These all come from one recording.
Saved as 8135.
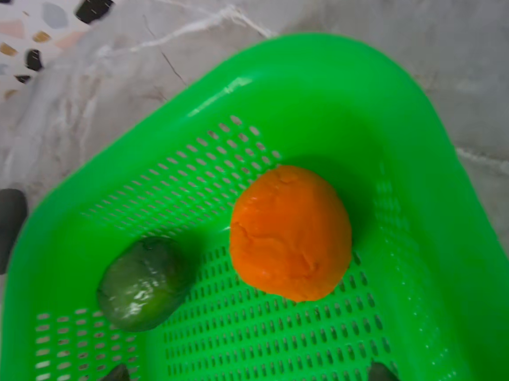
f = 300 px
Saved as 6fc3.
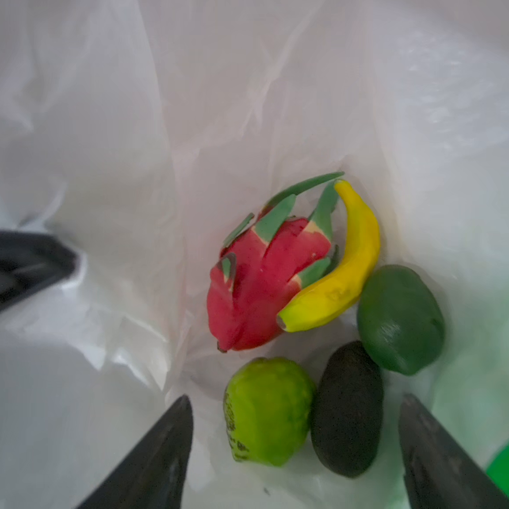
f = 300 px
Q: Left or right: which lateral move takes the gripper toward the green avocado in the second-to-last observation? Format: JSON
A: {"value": "left"}
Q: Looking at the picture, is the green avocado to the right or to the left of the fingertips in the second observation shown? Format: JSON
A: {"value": "right"}
